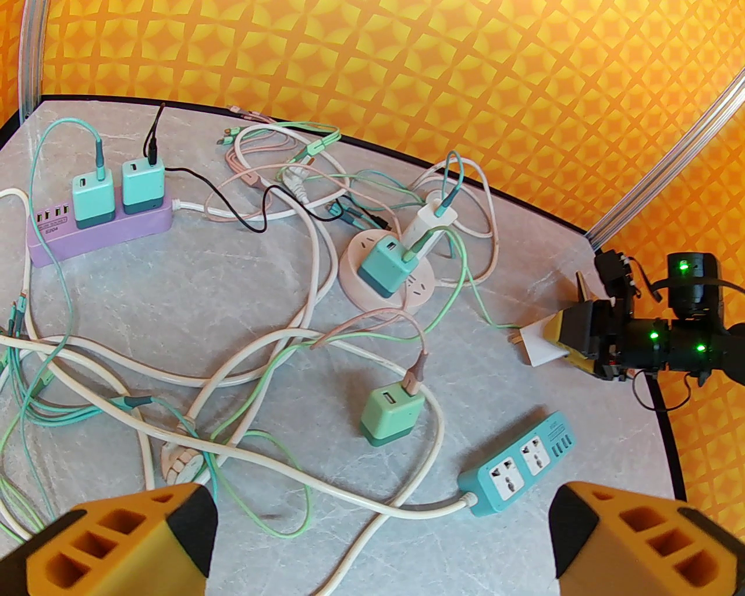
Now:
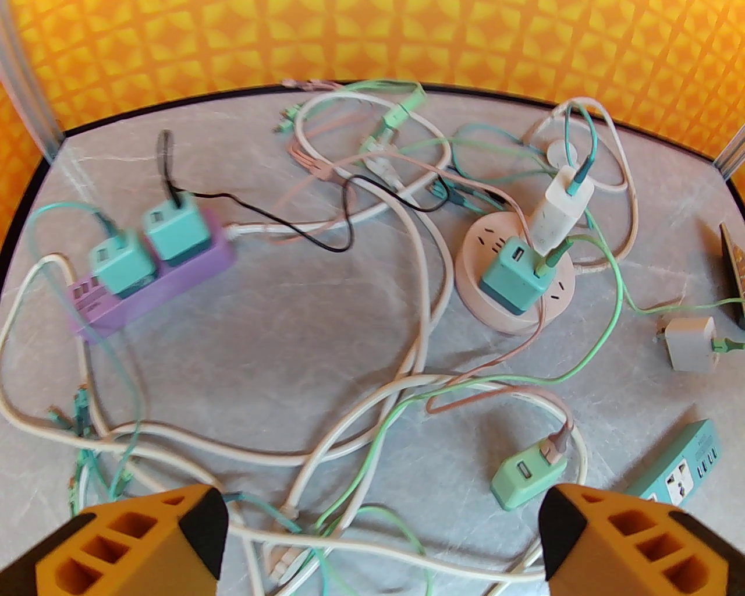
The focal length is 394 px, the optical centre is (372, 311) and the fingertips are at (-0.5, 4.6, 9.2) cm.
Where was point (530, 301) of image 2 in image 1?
[397, 283]
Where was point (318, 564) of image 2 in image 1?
[210, 476]
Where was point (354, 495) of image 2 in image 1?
[243, 417]
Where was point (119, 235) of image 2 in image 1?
[103, 169]
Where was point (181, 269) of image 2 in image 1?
[132, 218]
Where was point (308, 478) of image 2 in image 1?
[206, 398]
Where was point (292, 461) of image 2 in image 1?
[194, 382]
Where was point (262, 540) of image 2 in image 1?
[163, 441]
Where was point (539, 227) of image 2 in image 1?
[409, 238]
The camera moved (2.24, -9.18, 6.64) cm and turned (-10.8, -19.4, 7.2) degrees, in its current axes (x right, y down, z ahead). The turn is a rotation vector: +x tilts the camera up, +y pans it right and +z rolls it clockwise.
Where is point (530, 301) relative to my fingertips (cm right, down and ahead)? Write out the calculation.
Match in image 1: (397, 283)
Lens distortion: small
With the camera's turn undone = (397, 283) rotated by (10.8, 19.4, -7.2) degrees = (534, 188)
Parallax in y = 188 - 301 = -113 px
Pixels from centre = 188 - 311 = -123 px
Depth = (focal length × move down - pixels from centre × move ahead) / parallax = (394 × (-9.18) - (-123) × 6.64) / (-113) = (-3616.92 - (-816.72)) / (-113) = -2800.2 / (-113) = 24.8 cm
Right of the camera ≈ 10.6 cm
Down from the camera ≈ -0.7 cm
Offset = (right, down, depth) - fingertips = (10.6, -0.7, 24.8) - (-0.5, 4.6, 9.2) = (11.1, -5.3, 15.6) cm
Would closing now pinch that exact spot? no
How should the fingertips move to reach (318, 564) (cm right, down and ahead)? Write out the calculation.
Match in image 1: (210, 476)
Lens distortion: too large to triangulate
Depth ≈ 21.6 cm
Right of the camera ≈ -3.6 cm
Down from the camera ≈ 16.8 cm
Offset = (right, down, depth) - fingertips = (-3.6, 16.8, 21.6) - (-0.5, 4.6, 9.2) = (-3.1, 12.2, 12.4) cm
Would closing now pinch that exact spot? no
